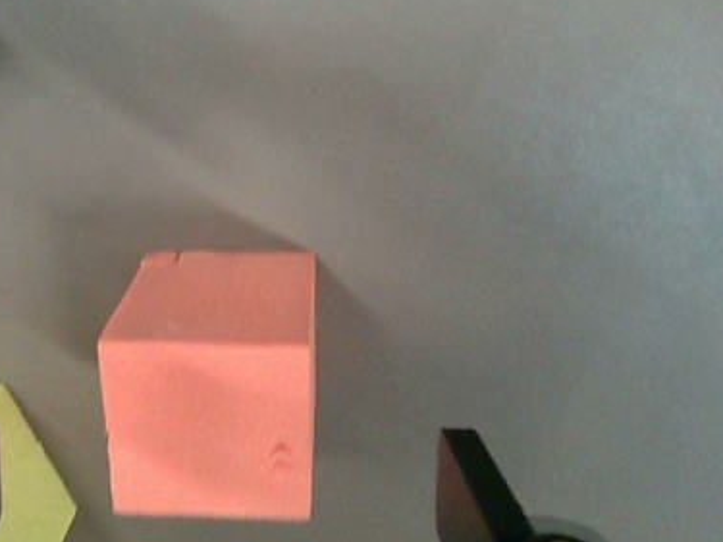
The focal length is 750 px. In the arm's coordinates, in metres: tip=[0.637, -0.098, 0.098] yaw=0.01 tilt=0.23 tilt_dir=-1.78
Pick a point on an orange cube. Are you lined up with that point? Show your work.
Orange cube: pixel (209, 382)
Spot straight below the gripper: (236, 361)
Error right in the image ≈ -0.008 m
Error up in the image ≈ -0.008 m
Image right, in the arm's axes = (cos(yaw), sin(yaw)) = (cos(0.01), sin(0.01)) = (1.000, 0.010)
Image up, in the arm's axes = (-sin(yaw), cos(yaw)) = (-0.010, 1.000)
Move = error right × image right + error up × image up = -0.008 × (1.000, 0.010) + (-0.008) × (-0.010, 1.000) = (-0.008, -0.008) m
Goal = tip + move = (0.637, -0.098) + (-0.008, -0.008) = (0.629, -0.106) m
Distance to move = √((-0.008)² + (-0.008)²) = 0.011 m
Lined up (within 0.02 m)? 0.011 < 0.02, so yes
